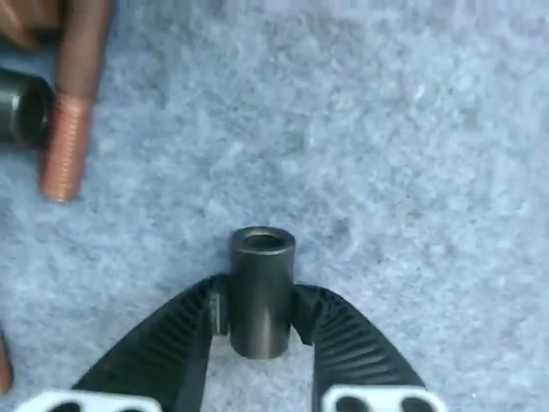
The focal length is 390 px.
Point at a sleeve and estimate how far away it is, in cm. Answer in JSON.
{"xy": [22, 104], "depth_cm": 9.8}
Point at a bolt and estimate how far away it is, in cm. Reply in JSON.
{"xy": [73, 111], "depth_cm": 10.6}
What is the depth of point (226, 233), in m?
0.125
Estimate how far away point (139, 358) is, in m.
0.083
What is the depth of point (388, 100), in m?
0.112
